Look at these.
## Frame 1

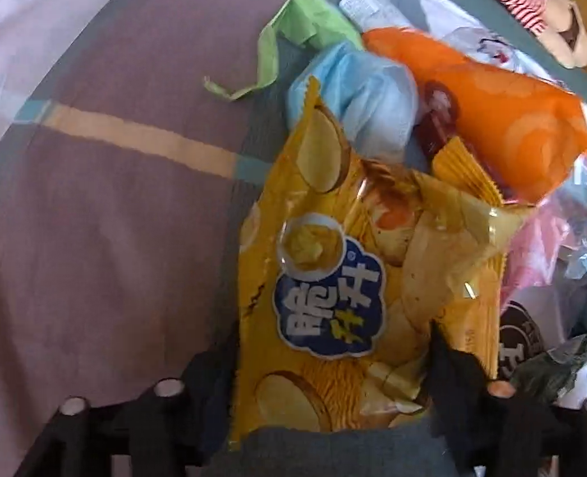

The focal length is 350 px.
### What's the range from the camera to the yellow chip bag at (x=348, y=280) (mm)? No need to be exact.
About 92 millimetres

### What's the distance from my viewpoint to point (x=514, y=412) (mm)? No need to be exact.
About 56 millimetres

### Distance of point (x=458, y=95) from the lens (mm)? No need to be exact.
About 138 millimetres

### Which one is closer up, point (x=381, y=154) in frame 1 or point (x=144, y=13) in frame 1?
Point (x=381, y=154) in frame 1

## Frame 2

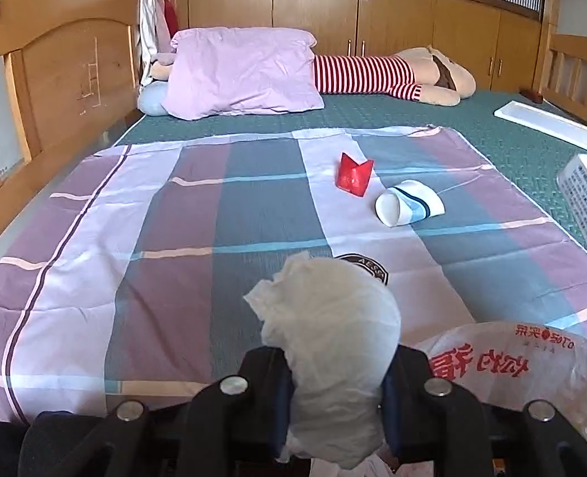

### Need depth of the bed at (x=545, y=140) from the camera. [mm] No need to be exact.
About 878 millimetres

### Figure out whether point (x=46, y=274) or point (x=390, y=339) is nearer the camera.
Point (x=390, y=339)

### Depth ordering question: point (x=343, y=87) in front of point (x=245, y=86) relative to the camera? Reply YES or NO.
NO

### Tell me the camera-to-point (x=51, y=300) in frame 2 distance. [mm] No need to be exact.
About 372 millimetres

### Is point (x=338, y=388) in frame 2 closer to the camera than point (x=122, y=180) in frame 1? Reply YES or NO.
YES

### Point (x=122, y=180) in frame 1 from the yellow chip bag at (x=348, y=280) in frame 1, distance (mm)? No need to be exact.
About 98 millimetres

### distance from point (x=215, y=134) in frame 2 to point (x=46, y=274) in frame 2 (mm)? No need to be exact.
About 559 millimetres

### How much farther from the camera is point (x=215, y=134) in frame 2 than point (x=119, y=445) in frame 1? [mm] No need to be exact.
780 millimetres

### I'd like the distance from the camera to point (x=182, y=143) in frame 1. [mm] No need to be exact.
About 144 millimetres

